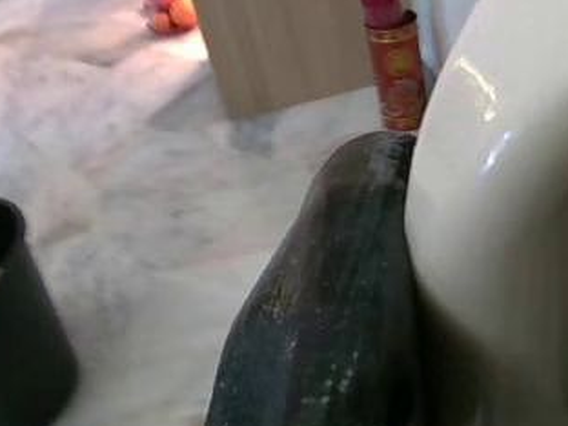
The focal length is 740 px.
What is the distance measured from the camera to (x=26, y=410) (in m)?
1.048

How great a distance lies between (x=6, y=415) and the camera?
1.030m

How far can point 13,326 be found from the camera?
0.984 metres

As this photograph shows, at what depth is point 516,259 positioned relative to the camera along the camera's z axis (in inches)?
2.22

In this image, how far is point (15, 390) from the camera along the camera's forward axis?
3.351ft

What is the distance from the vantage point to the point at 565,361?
64 mm

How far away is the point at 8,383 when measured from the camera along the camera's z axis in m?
1.007

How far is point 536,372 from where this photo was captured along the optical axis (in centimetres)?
6.5
